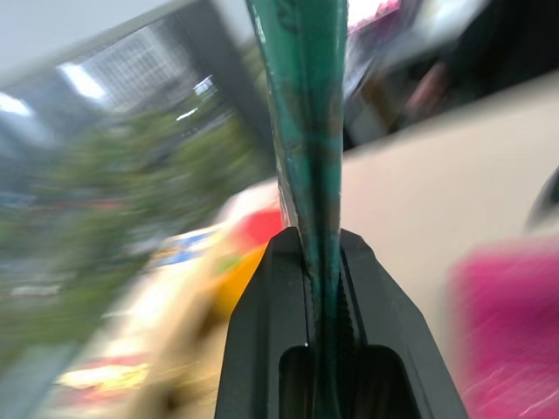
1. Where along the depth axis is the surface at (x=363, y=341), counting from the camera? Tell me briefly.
Measured from the camera, the surface at (x=363, y=341) is 6.0 cm away.
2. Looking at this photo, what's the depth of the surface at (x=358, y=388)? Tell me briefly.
The camera is separated from the surface at (x=358, y=388) by 6.3 cm.
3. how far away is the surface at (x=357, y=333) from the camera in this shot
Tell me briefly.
The z-distance from the camera to the surface at (x=357, y=333) is 6.1 cm.
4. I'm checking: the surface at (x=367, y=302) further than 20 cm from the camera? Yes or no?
no
